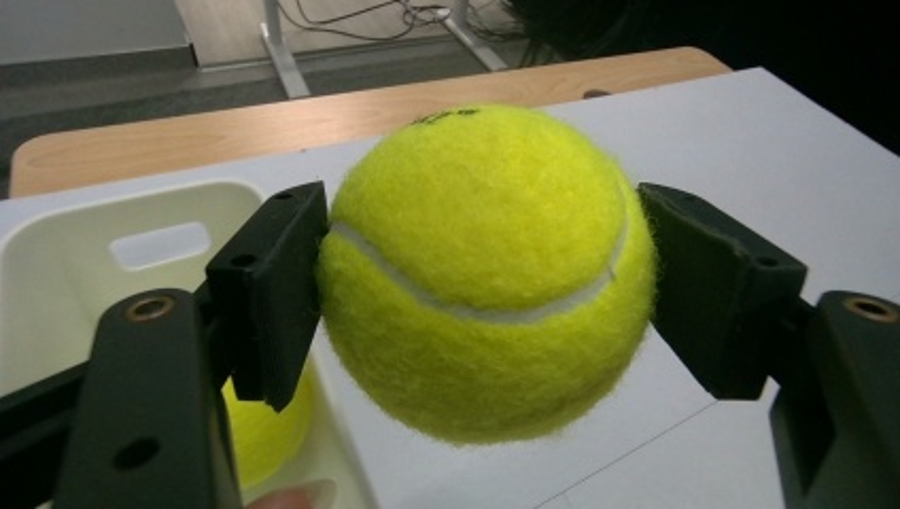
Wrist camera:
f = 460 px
### Let's figure out how wide the tennis ball located at column 485, row 270 is. Roughly is fine.
Best guess: 0.05 meters.

